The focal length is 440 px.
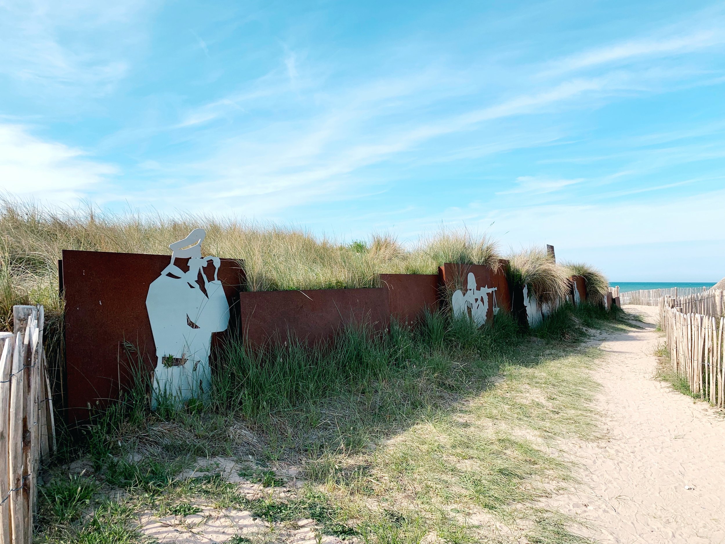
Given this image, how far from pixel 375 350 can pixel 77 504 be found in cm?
377

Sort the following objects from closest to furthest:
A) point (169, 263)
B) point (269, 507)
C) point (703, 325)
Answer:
point (269, 507), point (169, 263), point (703, 325)

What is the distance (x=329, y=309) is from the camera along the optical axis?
18.8ft

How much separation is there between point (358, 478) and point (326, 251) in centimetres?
607

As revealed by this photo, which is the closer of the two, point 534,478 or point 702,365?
point 534,478

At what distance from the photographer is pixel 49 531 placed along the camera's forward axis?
241 centimetres

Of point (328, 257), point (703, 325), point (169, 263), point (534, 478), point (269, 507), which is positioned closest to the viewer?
point (269, 507)

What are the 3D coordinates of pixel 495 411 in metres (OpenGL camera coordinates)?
(1.46, -1.54, -4.87)

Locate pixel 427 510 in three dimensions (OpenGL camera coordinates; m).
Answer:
(0.42, -1.54, -2.87)

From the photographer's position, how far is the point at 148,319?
13.4ft

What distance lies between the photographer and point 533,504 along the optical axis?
302 centimetres

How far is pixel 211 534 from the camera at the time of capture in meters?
2.52

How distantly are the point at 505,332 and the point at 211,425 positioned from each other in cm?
670

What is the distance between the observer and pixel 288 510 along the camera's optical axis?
2.79 m

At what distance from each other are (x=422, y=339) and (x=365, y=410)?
263 centimetres

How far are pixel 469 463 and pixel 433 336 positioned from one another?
3.49m

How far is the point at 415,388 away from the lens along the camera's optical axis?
5.29 m

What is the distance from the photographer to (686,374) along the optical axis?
6.14 meters

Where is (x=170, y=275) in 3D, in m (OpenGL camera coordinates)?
(-1.87, -0.04, -4.29)

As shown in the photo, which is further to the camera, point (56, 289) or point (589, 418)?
point (589, 418)

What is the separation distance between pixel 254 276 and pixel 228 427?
1.74 metres

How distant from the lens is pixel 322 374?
5.11 m

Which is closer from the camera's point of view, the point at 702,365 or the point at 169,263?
the point at 169,263
